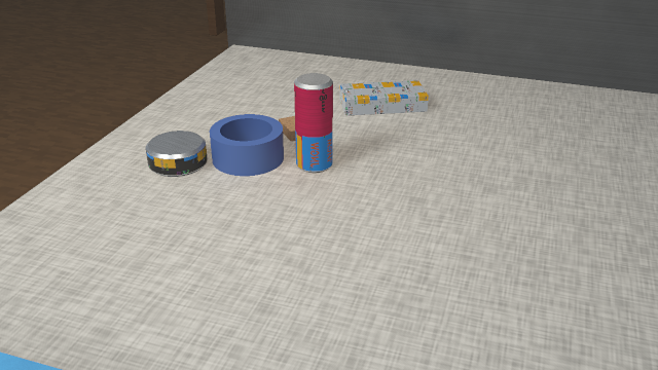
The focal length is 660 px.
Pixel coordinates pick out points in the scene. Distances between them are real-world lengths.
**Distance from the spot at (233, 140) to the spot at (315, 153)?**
14.7 centimetres.

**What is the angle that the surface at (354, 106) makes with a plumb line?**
0°.

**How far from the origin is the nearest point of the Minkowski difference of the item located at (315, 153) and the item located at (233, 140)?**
2.2 centimetres.

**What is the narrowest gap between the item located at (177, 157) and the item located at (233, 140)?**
0.7 centimetres.

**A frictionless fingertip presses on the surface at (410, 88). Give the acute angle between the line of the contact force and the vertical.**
0°.

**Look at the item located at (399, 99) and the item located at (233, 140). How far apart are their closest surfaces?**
15.8 centimetres.

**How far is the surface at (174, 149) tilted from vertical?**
89°.

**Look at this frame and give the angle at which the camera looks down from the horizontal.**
31°.

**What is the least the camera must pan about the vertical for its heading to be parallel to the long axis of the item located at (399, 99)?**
83°.

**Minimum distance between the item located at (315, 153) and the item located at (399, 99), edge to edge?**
15.2 centimetres.

